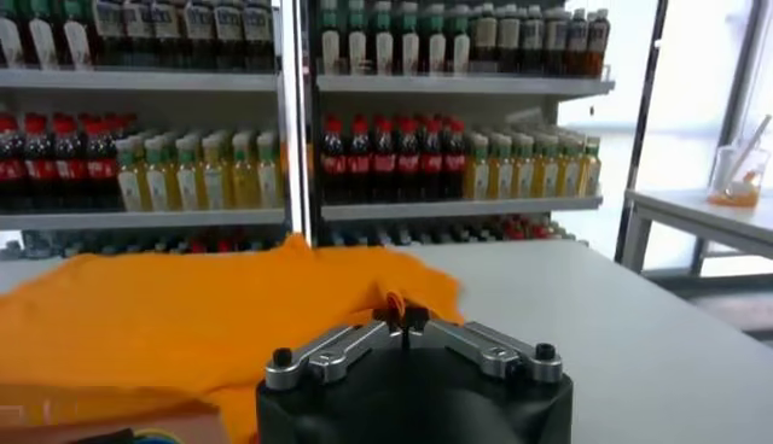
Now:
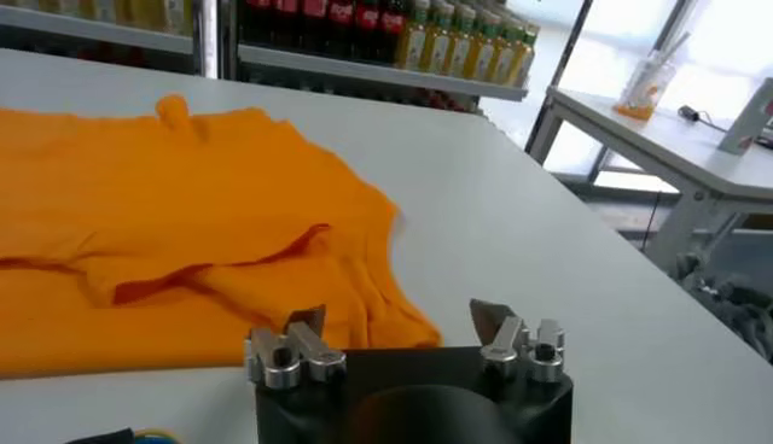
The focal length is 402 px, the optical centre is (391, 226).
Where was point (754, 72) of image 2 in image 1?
out of view
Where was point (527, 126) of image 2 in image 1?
[607, 228]
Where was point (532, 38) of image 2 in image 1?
[594, 148]
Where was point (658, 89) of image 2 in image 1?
[757, 173]
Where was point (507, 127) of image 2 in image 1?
[586, 233]
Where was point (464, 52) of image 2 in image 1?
[529, 174]
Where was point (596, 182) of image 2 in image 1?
[701, 275]
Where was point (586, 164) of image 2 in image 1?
[684, 259]
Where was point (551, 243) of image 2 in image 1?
[715, 388]
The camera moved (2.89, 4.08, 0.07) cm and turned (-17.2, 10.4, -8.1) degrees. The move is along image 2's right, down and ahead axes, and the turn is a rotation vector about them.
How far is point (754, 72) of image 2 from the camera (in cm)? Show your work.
Same point in image 1: out of view, so can't triangulate
Depth by eye ≈ 234.4 cm
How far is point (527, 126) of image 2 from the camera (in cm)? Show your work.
Same point in image 1: (607, 228)
Lens distortion: small
Corrected for the turn = (607, 228) rotated by (17.2, -10.4, 8.1) degrees = (532, 133)
Shift in y = 133 - 126 = 7 px, too small to triangulate
Depth by eye ≈ 198.8 cm
